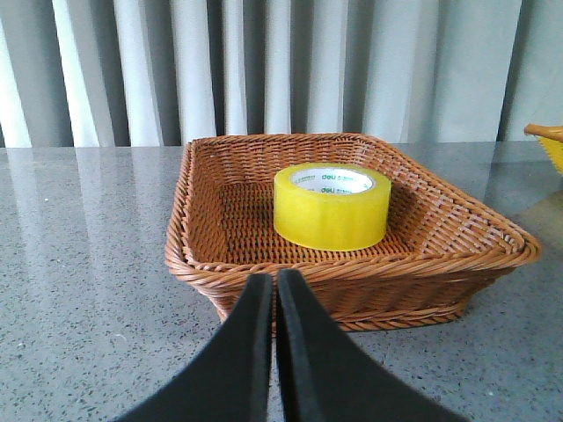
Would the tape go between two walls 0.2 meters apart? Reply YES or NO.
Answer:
YES
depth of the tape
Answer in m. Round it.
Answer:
0.37 meters
